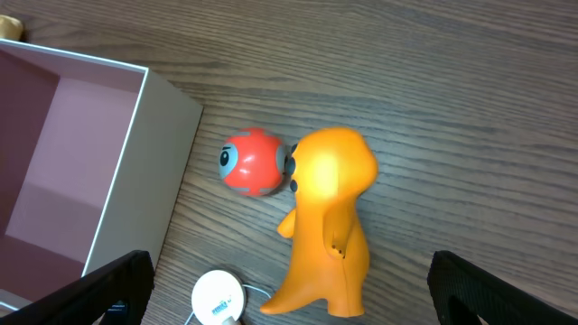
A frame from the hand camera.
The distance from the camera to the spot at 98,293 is 2.8 inches.
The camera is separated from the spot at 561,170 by 9.4 inches.
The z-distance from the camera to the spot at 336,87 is 11.1 inches.
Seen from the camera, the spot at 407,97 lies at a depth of 10.6 inches.
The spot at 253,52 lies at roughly 12.0 inches from the camera.
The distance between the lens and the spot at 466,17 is 10.7 inches.
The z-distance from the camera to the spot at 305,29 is 11.7 inches.
